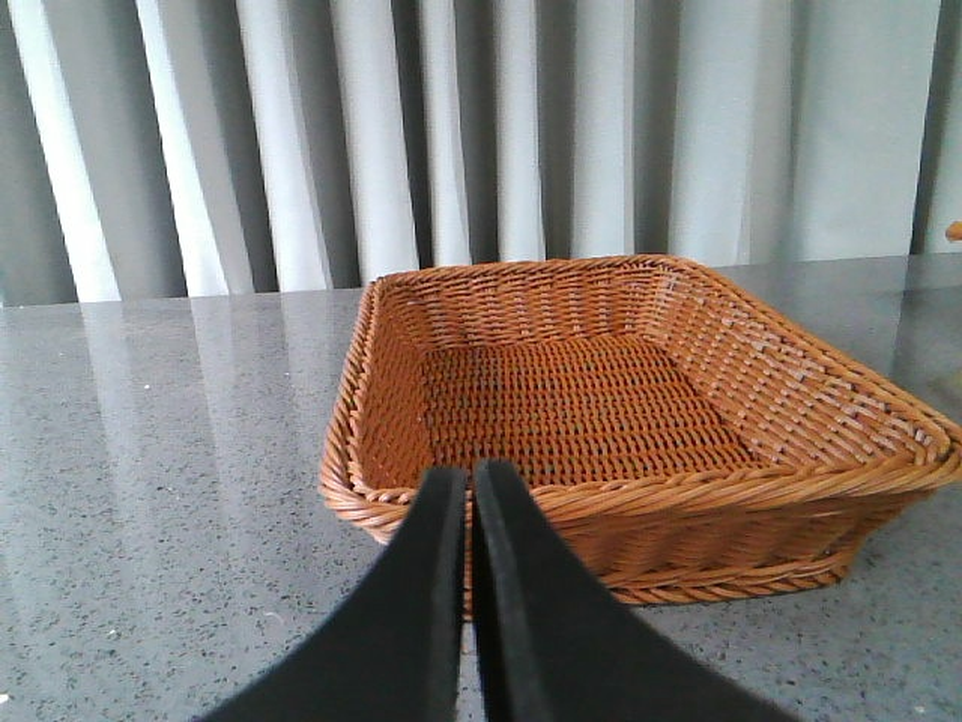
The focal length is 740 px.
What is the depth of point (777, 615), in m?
0.281
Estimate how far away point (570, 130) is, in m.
0.748
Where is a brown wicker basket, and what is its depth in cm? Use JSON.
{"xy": [710, 452], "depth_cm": 37.9}
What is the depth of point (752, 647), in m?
0.267
